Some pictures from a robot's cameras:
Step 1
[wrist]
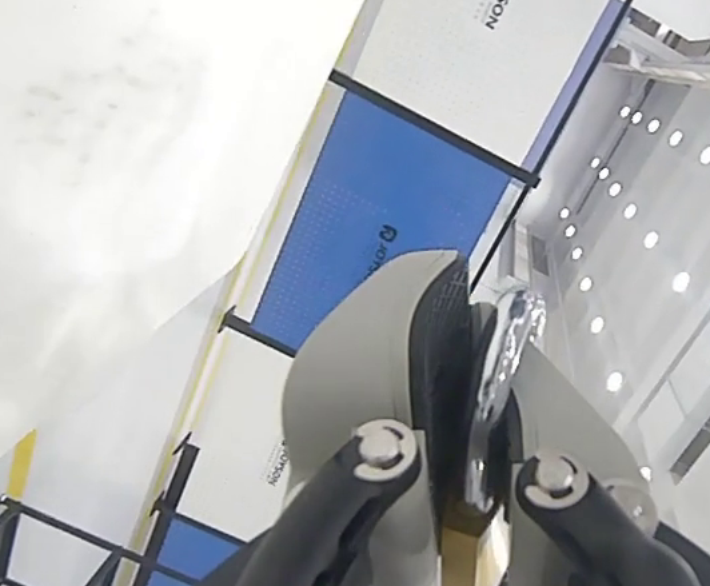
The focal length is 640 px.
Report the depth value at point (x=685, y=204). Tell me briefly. The depth is 9.16 metres.
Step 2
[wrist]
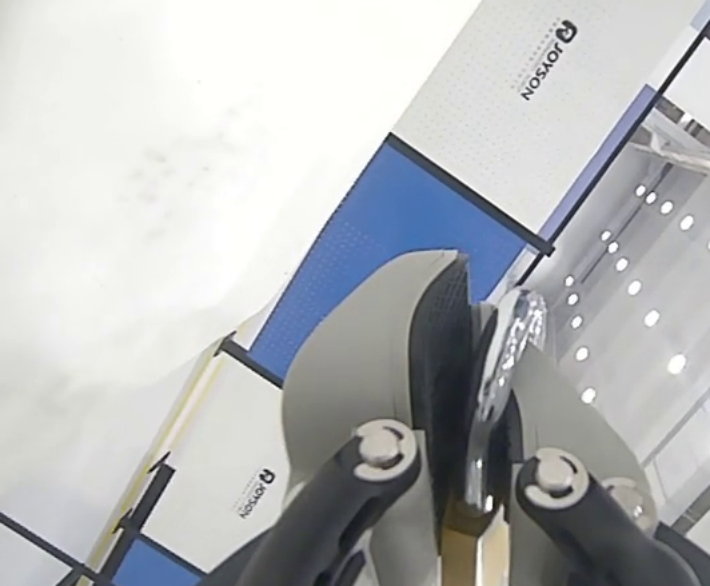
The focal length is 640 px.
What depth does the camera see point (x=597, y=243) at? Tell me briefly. Maybe 10.77 metres.
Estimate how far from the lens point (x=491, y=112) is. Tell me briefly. 3.38 metres or so.
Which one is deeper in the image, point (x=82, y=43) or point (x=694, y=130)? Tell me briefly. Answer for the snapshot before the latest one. Point (x=694, y=130) is the more distant one.
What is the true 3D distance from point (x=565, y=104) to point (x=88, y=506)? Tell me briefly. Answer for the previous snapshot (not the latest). ~3.32 metres
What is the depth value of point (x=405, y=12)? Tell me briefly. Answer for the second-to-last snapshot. Somewhere near 3.34 metres.
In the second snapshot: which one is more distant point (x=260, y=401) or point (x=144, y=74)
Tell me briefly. point (x=260, y=401)
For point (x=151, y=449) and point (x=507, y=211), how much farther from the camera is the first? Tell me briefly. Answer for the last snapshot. Around 1.23 metres deeper.
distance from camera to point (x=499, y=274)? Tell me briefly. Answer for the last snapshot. 3.67 metres or so.
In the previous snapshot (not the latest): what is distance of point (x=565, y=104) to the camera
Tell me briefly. The camera is 3.30 metres from point (x=565, y=104).
